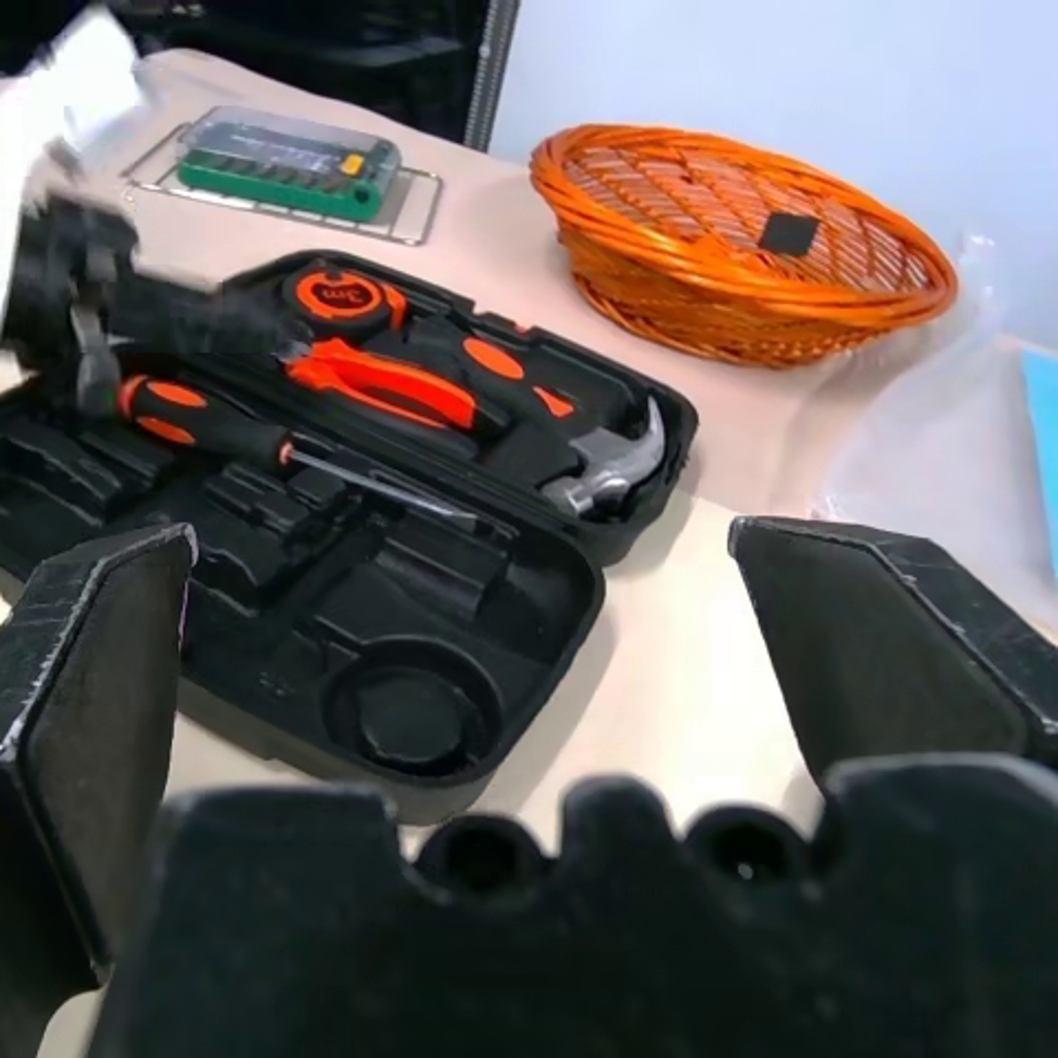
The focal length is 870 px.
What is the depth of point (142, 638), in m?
0.082
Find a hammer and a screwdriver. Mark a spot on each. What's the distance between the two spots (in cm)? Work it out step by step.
Hammer: pixel (613, 468), depth ≈ 38.4 cm
Screwdriver: pixel (272, 450), depth ≈ 35.1 cm
Difference across the image ≈ 14.6 cm
Depth difference = 38.4 − 35.1 = 3.3 cm
Straight-line distance = √(difference across the image² + depth difference²) = √(14.6² + 3.3²) = 15.0 cm
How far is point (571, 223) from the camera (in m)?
0.479
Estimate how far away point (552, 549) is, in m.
0.338
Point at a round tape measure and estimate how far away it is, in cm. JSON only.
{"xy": [336, 289], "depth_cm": 45.7}
